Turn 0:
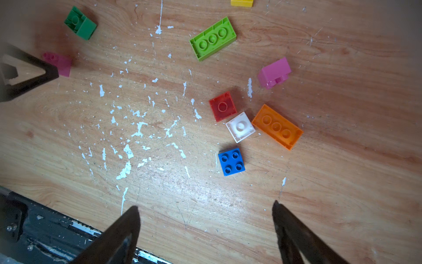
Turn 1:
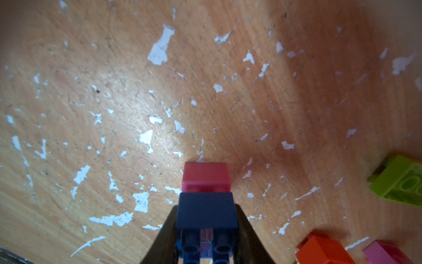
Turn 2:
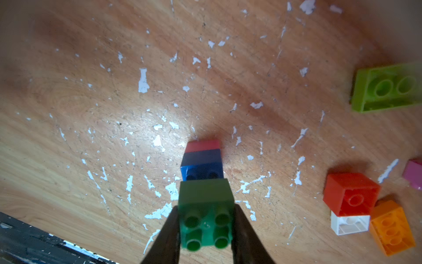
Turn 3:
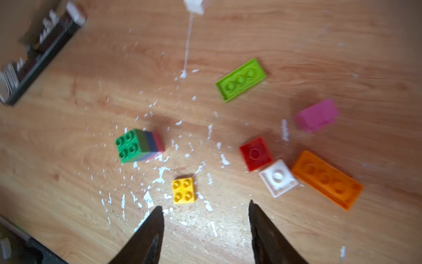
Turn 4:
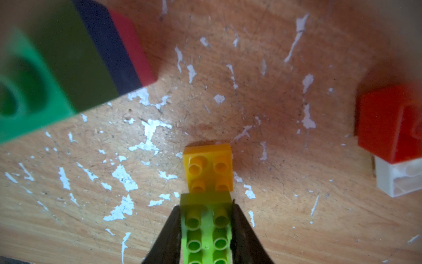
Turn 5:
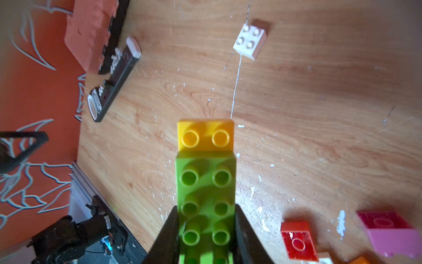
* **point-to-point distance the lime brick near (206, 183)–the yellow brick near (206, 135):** 2.3 centimetres
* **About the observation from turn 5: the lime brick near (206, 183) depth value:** 7.5 centimetres
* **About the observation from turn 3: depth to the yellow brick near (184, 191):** 21.2 centimetres
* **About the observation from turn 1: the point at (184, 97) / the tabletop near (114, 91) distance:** 4.2 centimetres
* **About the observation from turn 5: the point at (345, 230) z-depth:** 17.0 centimetres
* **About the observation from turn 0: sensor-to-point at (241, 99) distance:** 22.8 centimetres
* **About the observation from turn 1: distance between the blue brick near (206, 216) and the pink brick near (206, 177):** 2.4 centimetres
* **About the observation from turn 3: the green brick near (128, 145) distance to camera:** 18.8 centimetres
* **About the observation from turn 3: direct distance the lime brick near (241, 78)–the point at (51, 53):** 41.6 centimetres
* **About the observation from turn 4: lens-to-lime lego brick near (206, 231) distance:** 8.7 centimetres
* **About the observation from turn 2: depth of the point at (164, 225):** 7.6 centimetres
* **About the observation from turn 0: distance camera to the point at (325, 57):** 21.0 centimetres
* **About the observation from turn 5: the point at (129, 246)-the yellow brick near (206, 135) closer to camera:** the yellow brick near (206, 135)
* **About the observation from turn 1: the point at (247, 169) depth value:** 11.4 centimetres
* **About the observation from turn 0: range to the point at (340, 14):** 20.7 centimetres
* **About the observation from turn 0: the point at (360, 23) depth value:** 20.4 centimetres
